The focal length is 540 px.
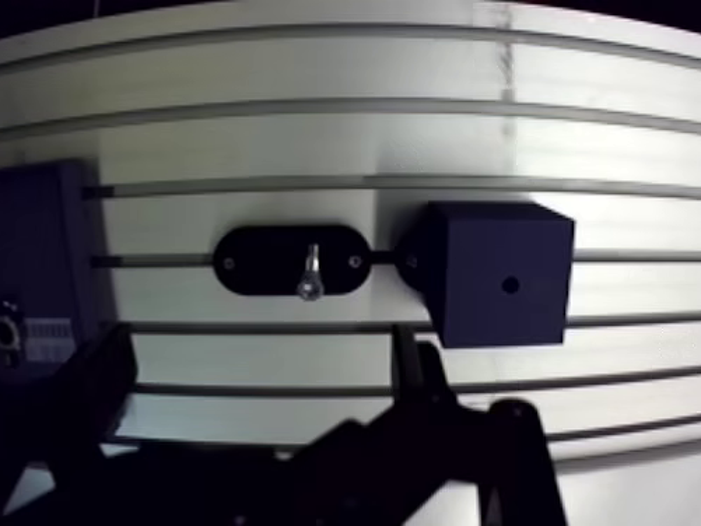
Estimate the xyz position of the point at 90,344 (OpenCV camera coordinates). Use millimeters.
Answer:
(-79, 25, 149)

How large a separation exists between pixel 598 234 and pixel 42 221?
15.74 inches

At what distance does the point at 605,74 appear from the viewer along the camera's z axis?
1.066ft

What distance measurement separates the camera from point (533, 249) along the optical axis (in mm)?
284

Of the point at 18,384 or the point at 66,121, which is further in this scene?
the point at 18,384

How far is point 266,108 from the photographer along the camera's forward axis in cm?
33.8

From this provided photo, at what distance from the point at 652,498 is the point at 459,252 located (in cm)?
33.5

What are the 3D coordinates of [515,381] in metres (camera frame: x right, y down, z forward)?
(0.125, 0.089, 0.386)

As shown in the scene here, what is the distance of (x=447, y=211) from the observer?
1.004 feet

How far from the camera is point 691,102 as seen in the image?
1.077 ft

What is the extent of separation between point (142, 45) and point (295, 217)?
16.1 cm

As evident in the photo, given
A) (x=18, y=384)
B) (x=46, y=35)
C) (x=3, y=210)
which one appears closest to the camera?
(x=46, y=35)

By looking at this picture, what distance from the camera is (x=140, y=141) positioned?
0.336 metres

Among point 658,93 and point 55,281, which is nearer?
point 658,93

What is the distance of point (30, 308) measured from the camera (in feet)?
1.172

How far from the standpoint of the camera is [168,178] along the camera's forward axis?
34.2 centimetres

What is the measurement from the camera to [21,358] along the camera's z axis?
366 mm

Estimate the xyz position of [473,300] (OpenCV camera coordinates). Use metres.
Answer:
(0.068, 0.020, 0.290)

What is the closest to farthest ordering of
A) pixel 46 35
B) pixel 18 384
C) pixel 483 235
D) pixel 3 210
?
1. pixel 483 235
2. pixel 46 35
3. pixel 3 210
4. pixel 18 384

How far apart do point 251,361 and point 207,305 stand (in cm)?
5.1

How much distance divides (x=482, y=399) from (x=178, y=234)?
24.9cm

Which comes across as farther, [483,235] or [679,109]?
[679,109]

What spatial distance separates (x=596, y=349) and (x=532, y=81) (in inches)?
8.00
